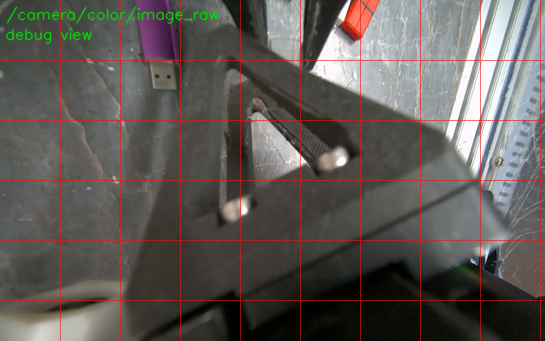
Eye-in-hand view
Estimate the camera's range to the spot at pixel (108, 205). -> 11.9 centimetres.
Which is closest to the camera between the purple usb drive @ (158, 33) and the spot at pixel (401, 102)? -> The purple usb drive @ (158, 33).
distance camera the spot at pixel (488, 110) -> 19.6 centimetres.
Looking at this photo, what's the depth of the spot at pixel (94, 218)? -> 11.8 centimetres.
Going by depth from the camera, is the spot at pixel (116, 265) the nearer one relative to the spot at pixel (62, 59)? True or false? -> False.
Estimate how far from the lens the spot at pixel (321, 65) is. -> 14.0 centimetres.
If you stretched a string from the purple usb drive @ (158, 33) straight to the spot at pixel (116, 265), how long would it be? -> 13.7 centimetres.
